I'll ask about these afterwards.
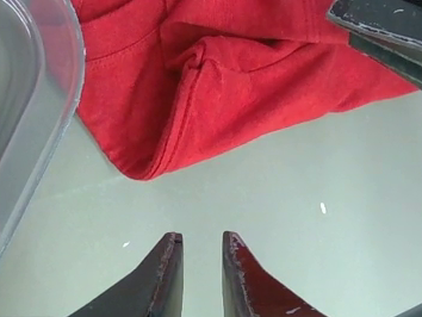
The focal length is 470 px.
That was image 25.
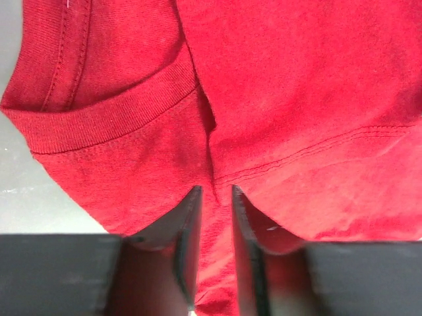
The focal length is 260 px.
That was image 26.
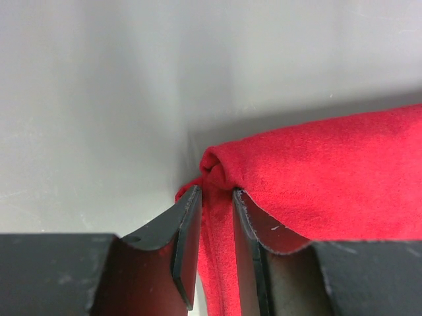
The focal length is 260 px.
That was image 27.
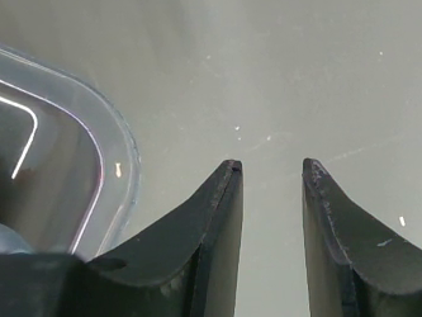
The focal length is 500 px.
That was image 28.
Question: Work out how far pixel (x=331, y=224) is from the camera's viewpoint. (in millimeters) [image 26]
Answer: Depth: 226mm.

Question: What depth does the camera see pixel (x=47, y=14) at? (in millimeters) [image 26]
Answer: Estimated at 102mm.

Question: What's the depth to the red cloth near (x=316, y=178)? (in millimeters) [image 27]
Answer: Somewhere near 156mm.

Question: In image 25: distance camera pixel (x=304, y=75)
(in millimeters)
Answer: The camera is 284mm from pixel (x=304, y=75).

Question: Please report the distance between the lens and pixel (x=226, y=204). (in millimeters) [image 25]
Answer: Roughly 302mm from the viewpoint.

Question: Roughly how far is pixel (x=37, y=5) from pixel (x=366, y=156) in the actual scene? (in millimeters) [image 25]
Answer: Estimated: 255mm.

